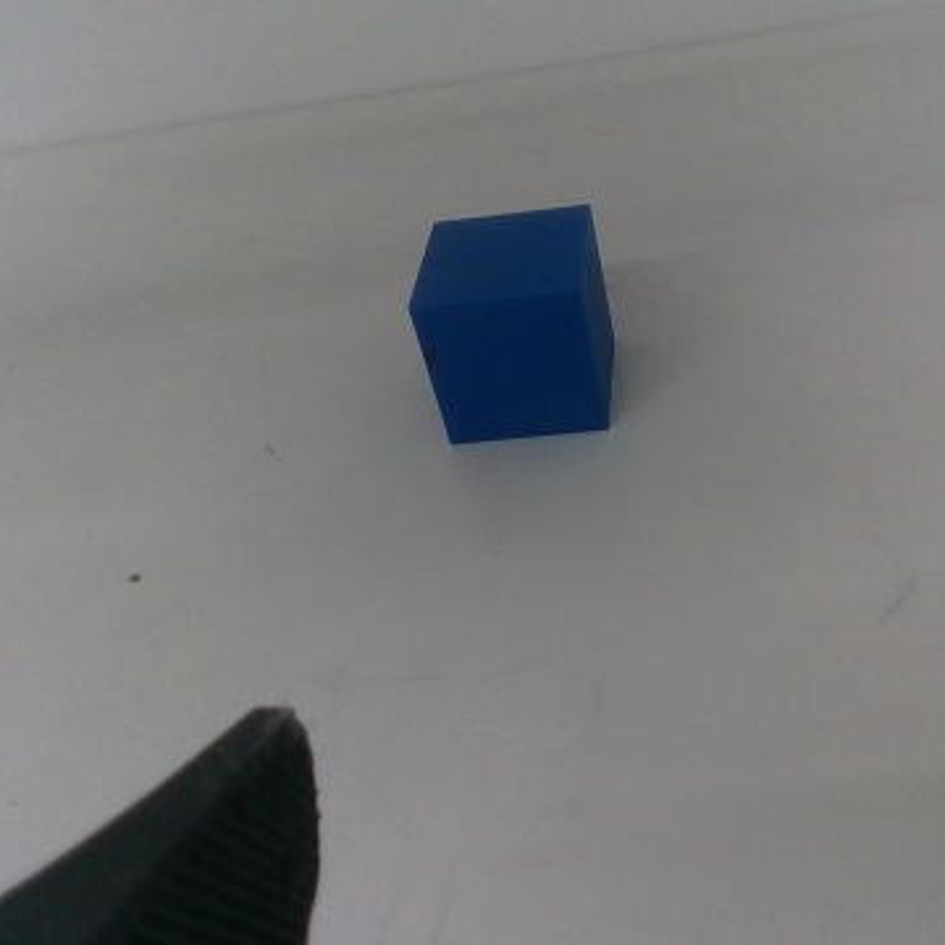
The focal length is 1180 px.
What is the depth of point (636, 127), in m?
0.533
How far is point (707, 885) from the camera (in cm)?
23.7
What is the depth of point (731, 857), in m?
0.241
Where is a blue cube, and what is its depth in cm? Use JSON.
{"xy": [507, 300], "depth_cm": 33.2}
